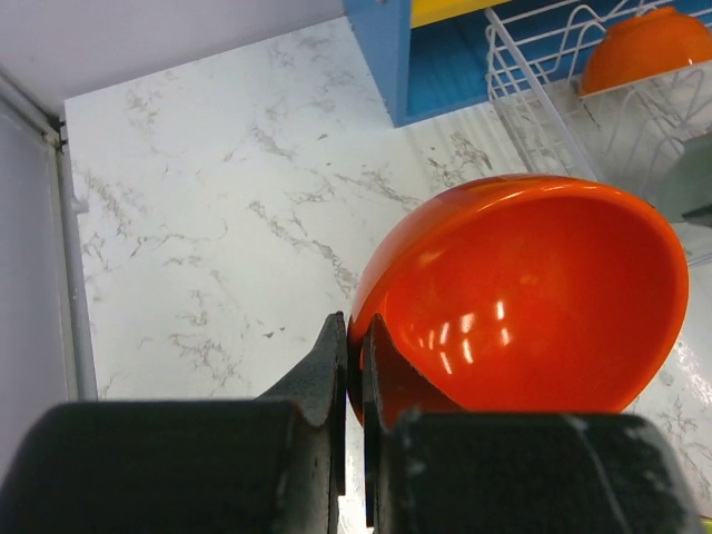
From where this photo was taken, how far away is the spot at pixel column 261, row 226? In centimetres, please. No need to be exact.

Approximately 46 centimetres.

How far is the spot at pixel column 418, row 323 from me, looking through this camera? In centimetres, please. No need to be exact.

Approximately 18 centimetres.

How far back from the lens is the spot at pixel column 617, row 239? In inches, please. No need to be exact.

Approximately 6 inches.

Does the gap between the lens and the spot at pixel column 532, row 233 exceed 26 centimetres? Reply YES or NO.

NO.

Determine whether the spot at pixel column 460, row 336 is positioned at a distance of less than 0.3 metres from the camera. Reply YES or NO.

YES.

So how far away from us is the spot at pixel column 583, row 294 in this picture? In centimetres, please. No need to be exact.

Approximately 17 centimetres.

